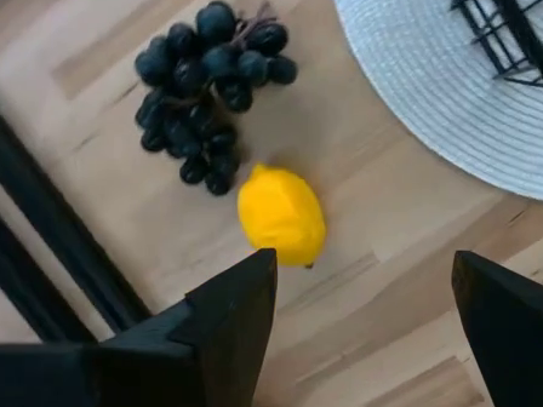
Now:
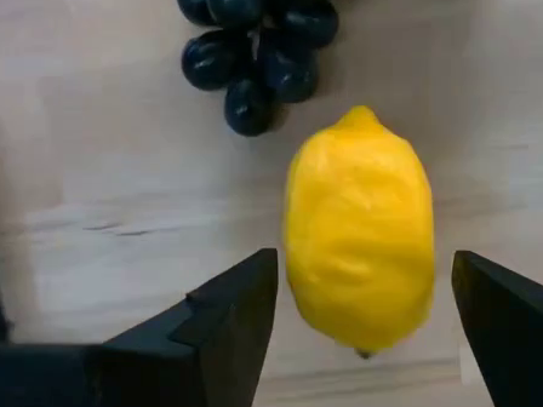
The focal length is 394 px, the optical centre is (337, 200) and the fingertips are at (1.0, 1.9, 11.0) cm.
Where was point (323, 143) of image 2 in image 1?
[244, 190]
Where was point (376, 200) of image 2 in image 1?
[270, 204]
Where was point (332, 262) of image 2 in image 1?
[264, 235]
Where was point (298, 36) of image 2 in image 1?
[221, 145]
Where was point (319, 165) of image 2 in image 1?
[244, 198]
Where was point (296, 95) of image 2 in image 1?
[232, 169]
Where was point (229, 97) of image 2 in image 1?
[207, 183]
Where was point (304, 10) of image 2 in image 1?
[219, 133]
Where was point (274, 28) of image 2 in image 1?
[209, 147]
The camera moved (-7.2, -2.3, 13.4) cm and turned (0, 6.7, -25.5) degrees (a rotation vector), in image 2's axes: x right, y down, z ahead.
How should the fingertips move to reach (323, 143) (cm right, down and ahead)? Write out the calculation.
Same point in image 1: (244, 190)
Lens distortion: small
Without the rotation = (244, 190) rotated by (0, -6.7, 25.5) degrees = (209, 139)
Shift in x = 209 - 323 = -114 px
Pixels from centre = 209 - 337 = -128 px
Depth = (focal length * move right - pixels from centre * move ahead) / shift = (394 * (-7.2) - (-128) * 13.4) / (-114) = (-2836.8 - (-1715.2)) / (-114) = -1121.6 / (-114) = 9.8 cm
Right of the camera = (x - centre x) * depth / focal length = (323 - 337) * 9.8 / 394 = -0.3 cm
Down from the camera = (y - centre y) * depth / focal length = (143 - 200) * 9.8 / 394 = -1.4 cm
Offset = (right, down, depth) - fingertips = (-0.3, -1.4, 9.8) - (1.0, 1.9, 11.0) = (-1.3, -3.3, -1.2) cm
Between the fingers? no
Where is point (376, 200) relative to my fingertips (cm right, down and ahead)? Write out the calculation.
Same point in image 1: (270, 204)
Lens distortion: small
Without the rotation = (270, 204) rotated by (0, -6.7, 25.5) degrees = (228, 164)
Shift in x = 228 - 376 = -148 px
Pixels from centre = 228 - 337 = -109 px
Depth = (focal length * move right - pixels from centre * move ahead) / shift = (394 * (-7.2) - (-109) * 13.4) / (-148) = (-2836.8 - (-1460.6)) / (-148) = -1376.2 / (-148) = 9.3 cm
Right of the camera = (x - centre x) * depth / focal length = (376 - 337) * 9.3 / 394 = 0.9 cm
Down from the camera = (y - centre y) * depth / focal length = (200 - 200) * 9.3 / 394 = 0.0 cm
Offset = (right, down, depth) - fingertips = (0.9, 0.0, 9.3) - (1.0, 1.9, 11.0) = (-0.1, -1.9, -1.7) cm
Between the fingers? no
